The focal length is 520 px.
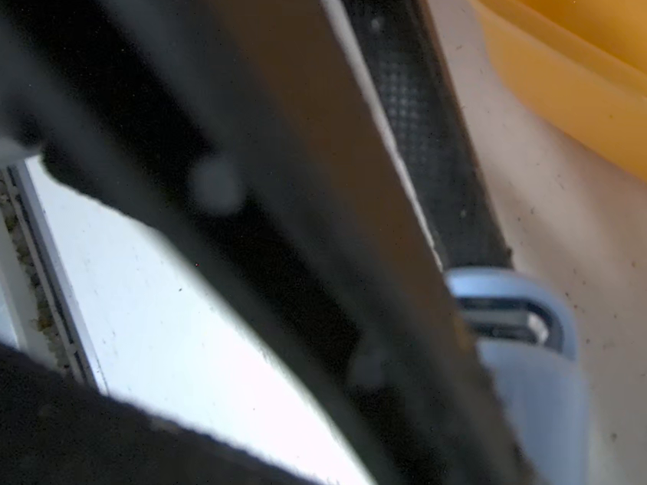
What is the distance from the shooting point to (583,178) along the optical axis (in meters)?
0.160

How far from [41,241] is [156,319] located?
6.2cm

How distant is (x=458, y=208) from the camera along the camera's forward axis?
7.4cm

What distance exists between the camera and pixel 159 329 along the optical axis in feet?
0.688

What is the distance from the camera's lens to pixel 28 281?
23.8 centimetres

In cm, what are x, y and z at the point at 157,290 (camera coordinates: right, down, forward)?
(-5.6, 1.6, 21.5)

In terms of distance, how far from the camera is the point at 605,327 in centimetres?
14.6

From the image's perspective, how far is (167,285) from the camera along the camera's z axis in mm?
214

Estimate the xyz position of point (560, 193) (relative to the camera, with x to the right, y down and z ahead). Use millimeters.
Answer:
(80, -15, 162)

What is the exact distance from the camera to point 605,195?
15.6cm

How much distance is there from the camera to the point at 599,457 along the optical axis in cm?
13.8

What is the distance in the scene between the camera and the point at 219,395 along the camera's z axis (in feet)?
0.635

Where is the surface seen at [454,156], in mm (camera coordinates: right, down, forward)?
(19, -12, 72)
